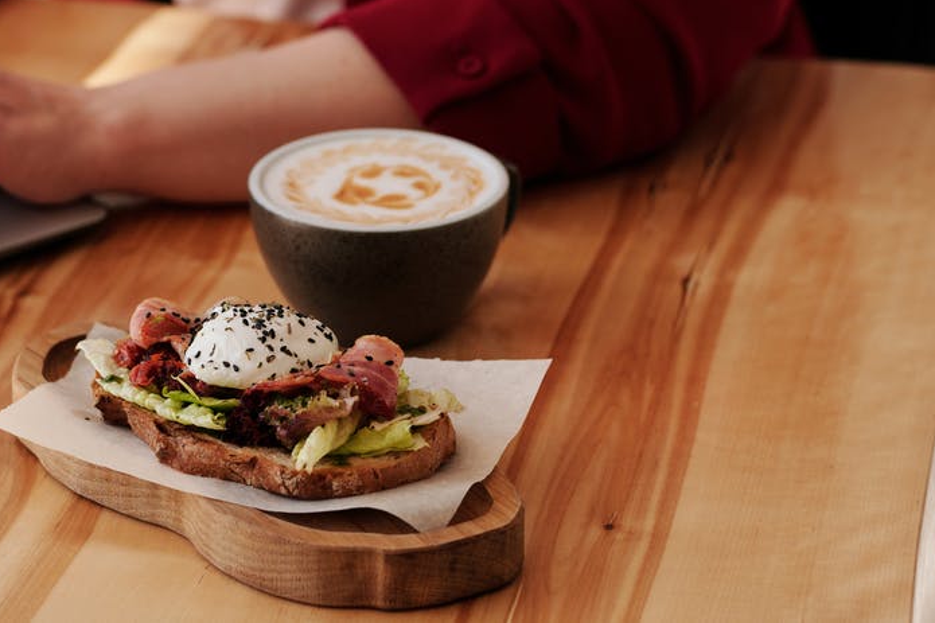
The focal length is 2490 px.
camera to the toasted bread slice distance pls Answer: 38.2 inches
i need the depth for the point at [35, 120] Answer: 48.6 inches
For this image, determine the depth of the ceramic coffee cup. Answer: 42.7 inches
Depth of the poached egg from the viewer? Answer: 38.9 inches
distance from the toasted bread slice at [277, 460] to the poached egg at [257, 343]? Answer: 1.9 inches
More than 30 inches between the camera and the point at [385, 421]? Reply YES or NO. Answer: YES
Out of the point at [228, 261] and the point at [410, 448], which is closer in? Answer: the point at [410, 448]
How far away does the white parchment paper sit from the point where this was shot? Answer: 37.7 inches
